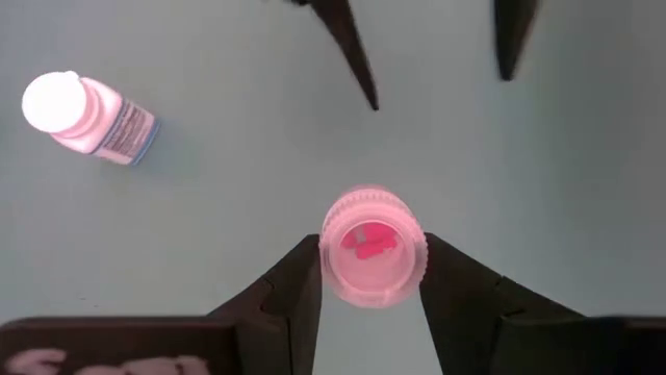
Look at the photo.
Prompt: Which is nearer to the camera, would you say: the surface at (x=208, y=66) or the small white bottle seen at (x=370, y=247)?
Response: The small white bottle seen at (x=370, y=247) is closer.

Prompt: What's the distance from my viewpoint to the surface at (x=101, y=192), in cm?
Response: The surface at (x=101, y=192) sits about 28.7 cm away.

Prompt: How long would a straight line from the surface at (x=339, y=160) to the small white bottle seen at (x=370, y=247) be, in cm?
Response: Close to 19.7 cm.

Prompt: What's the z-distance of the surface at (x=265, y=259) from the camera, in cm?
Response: I'd say 28.4 cm.

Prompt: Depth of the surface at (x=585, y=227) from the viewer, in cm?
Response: Depth: 28.9 cm.

